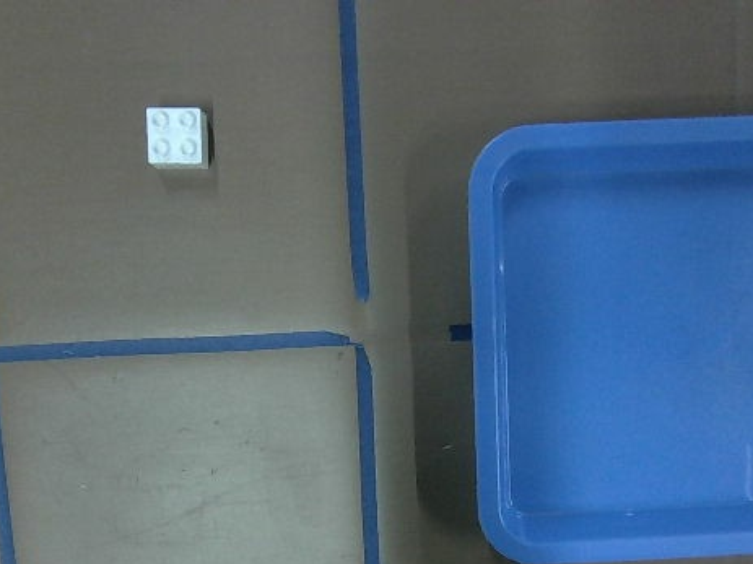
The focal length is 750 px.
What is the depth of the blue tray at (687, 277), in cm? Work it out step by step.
Actual size ≈ 26.3 cm
Edge pixels: (682, 120), (695, 555)
Size in the image = √((695 − 682)² + (555 − 120)²) = 435 px
Distance = focal length × actual size ÷ size in the image = 750 × 26.3 ÷ 435 = 45.3 cm
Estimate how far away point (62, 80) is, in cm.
46.0
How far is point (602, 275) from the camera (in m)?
0.478
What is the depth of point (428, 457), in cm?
49.4
